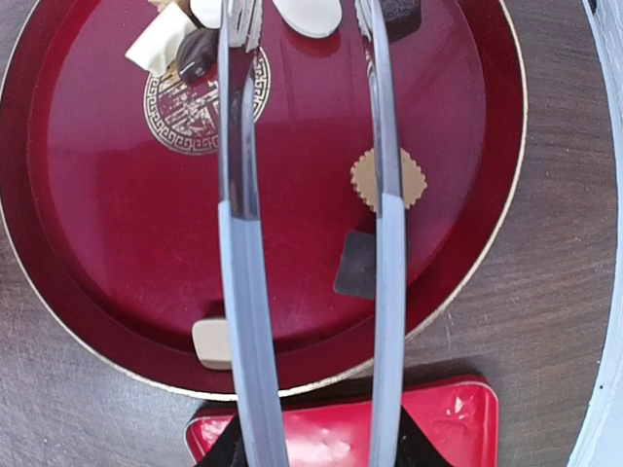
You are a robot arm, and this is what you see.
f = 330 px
To move the view from the flat red lid over to the dark square, should the frame pan right or left? Answer: left
To push the flat red lid toward the whitish cube at column 211, row 342, should I put my hand on the right or left side of the flat red lid, as seen from the camera? Answer: right
Would a rule saying the gripper must be to the left of the whitish cube at column 211, row 342, in the camera's view, be satisfied? Answer: no
Cropping slivers off the image's lower edge, which object is lost sooner, the whitish cube at column 211, row 342 or the flat red lid? Answer: the flat red lid
